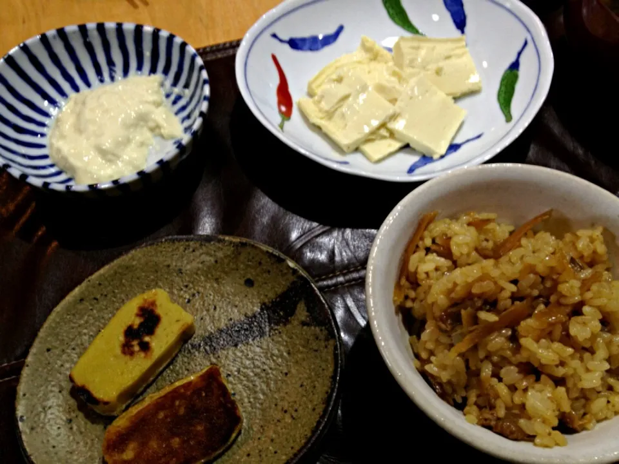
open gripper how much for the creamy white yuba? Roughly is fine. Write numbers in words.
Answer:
Six centimetres.
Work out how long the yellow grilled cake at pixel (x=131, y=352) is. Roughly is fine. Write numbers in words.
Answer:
Five centimetres.
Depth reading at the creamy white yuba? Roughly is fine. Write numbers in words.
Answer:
Thirty-three centimetres.
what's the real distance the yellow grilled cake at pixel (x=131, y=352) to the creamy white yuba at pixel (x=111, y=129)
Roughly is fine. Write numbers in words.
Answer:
Eleven centimetres.
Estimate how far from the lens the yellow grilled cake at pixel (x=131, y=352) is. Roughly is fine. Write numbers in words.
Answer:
Twenty-seven centimetres.
